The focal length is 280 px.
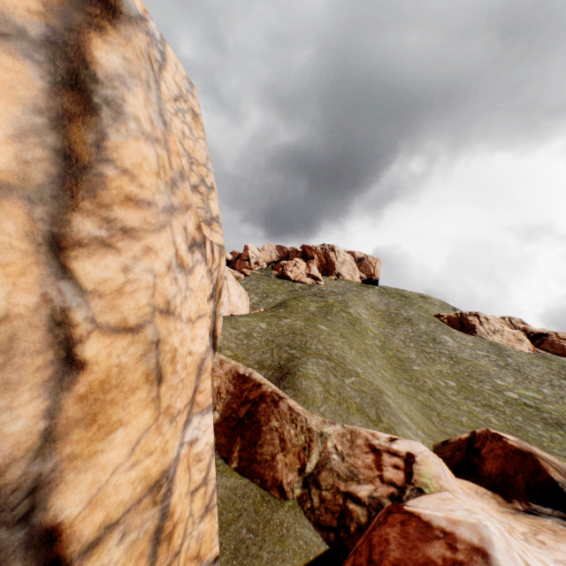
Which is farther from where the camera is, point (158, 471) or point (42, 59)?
point (158, 471)

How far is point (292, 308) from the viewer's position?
3462 centimetres

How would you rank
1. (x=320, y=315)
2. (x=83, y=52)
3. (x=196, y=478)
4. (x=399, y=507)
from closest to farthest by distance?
(x=83, y=52) < (x=196, y=478) < (x=399, y=507) < (x=320, y=315)

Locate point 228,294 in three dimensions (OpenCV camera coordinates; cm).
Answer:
(-590, 120, 3070)

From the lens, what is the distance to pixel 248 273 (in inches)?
2904

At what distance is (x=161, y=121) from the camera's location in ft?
13.6

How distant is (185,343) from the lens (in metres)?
5.35

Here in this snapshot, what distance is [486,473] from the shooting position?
40.4 feet

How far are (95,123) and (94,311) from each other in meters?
2.17

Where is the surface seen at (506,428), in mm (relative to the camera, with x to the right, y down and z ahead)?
(17113, 11149, 21688)

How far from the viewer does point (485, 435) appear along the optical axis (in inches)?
513

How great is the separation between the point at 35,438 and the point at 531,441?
2859cm

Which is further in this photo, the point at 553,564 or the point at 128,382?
the point at 553,564

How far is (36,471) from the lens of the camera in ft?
9.51

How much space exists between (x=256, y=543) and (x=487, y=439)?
11132mm

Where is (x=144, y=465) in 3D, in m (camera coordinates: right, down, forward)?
(-2.13, 2.81, 4.36)

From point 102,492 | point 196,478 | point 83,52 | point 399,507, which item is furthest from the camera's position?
point 399,507

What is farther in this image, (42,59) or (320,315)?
(320,315)

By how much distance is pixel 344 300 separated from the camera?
4488 centimetres

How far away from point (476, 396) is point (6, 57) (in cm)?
3476

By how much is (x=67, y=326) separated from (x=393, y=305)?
68515 millimetres

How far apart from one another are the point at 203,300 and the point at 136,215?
2658 mm

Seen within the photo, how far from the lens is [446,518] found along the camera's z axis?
608 centimetres
